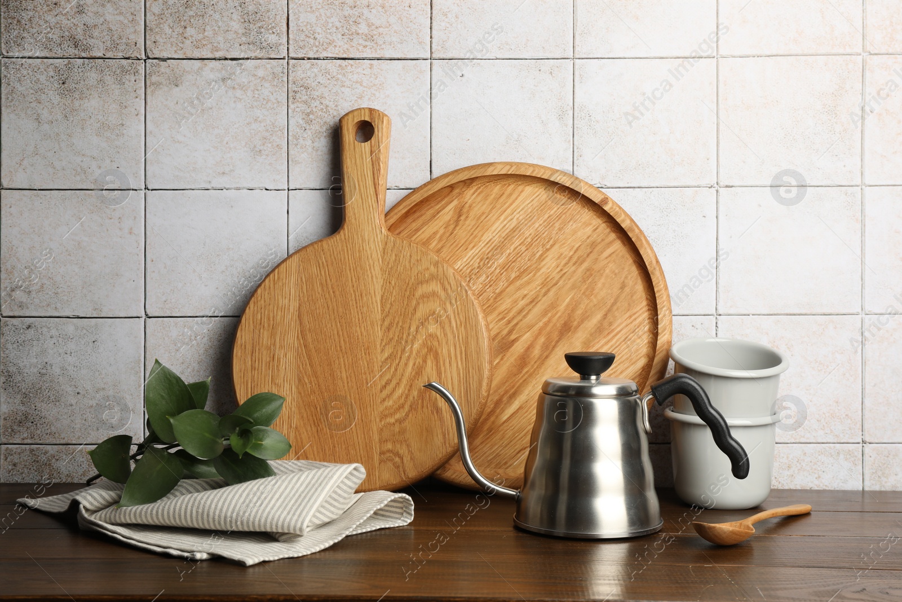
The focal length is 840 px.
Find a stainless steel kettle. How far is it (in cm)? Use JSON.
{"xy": [596, 452], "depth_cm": 71.9}
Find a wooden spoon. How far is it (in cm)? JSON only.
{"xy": [743, 526], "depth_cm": 71.7}
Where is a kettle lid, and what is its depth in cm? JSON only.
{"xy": [589, 378], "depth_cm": 73.6}
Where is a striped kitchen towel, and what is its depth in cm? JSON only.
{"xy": [241, 512], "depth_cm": 69.8}
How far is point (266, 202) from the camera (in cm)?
92.8
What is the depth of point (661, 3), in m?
0.921
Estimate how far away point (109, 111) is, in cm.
93.0
